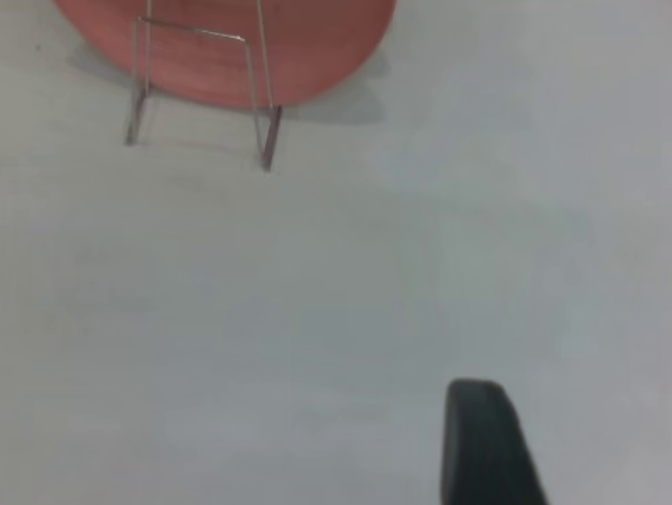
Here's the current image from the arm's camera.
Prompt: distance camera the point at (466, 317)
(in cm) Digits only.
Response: 47.6

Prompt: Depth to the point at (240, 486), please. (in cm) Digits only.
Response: 41.6

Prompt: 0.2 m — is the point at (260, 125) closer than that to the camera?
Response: no

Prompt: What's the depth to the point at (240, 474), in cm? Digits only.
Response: 41.9

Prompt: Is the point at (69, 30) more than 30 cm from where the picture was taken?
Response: yes

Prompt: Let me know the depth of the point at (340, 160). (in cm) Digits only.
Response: 52.0

